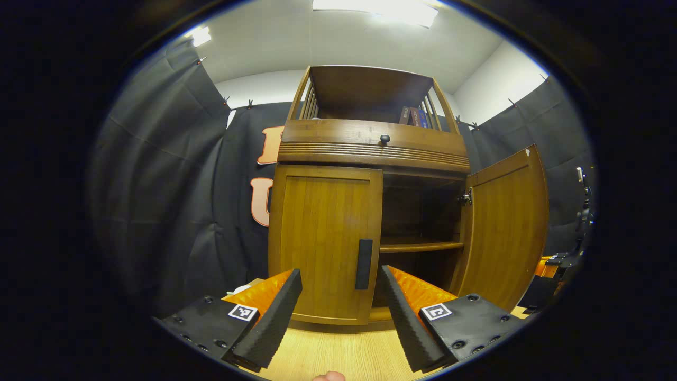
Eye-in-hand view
At what distance from the camera does the dark vertical handle located at (364, 263) appear? About 14.3 in.
How far is the wooden shoe cabinet located at (370, 153) from where the picture was taken? About 17.2 in.
farther from camera: point (316, 135) or point (239, 201)? Point (239, 201).
Does point (302, 257) appear deeper in the image than point (238, 298)? (yes/no) Yes.
How far into the scene is point (402, 247), counting from the camera? About 16.5 in.
Estimate the real-world distance between the dark vertical handle located at (364, 263) and the wooden shoe cabinet located at (370, 153). About 12.5 in.
Give me the depth of point (259, 240). About 36.9 in.
Distance between point (316, 135) and point (402, 247) please About 16.9 in.
